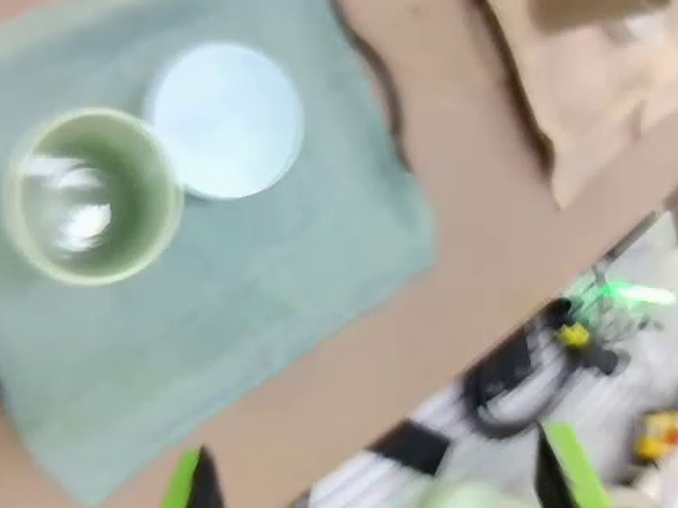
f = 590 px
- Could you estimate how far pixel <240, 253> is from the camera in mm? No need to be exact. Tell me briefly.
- That's 477 mm.
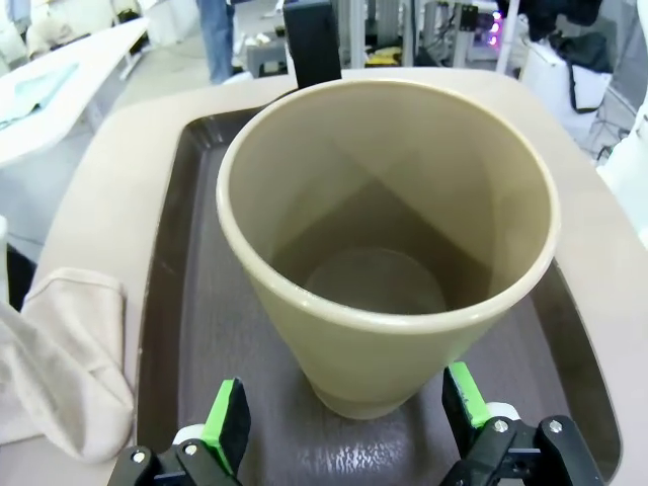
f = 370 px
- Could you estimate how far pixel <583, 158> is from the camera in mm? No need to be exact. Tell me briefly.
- That's 341 mm.
